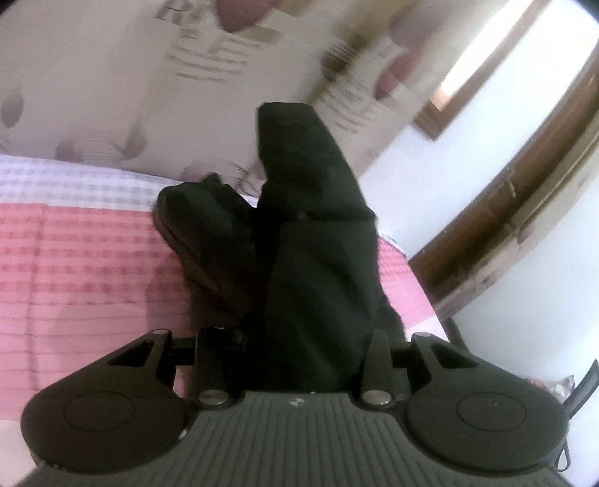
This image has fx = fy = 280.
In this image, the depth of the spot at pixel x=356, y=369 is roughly 77mm.
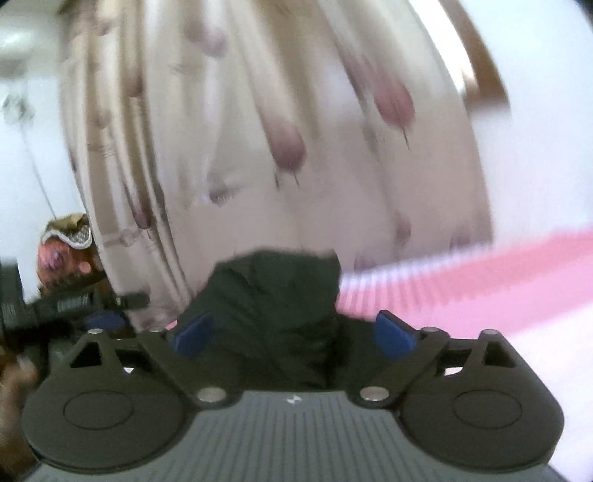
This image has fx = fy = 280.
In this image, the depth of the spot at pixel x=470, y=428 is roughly 40mm.
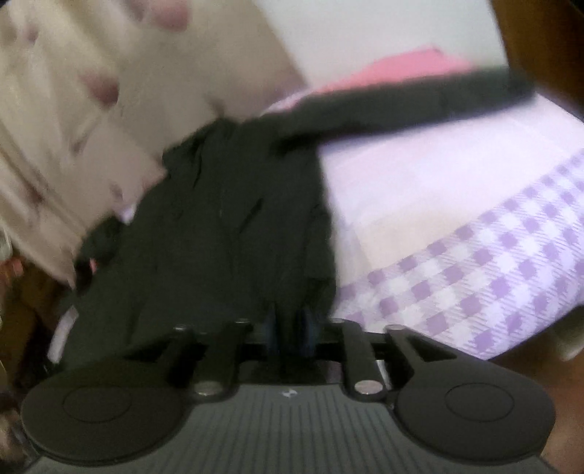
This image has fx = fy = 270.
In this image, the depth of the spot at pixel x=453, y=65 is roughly 329mm.
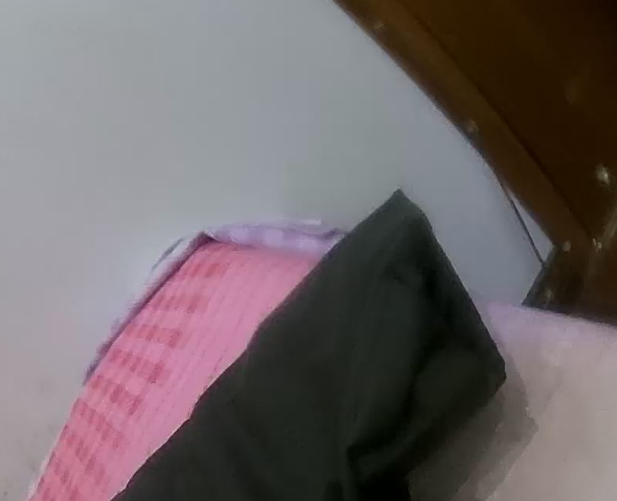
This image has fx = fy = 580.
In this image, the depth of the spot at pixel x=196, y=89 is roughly 484mm.
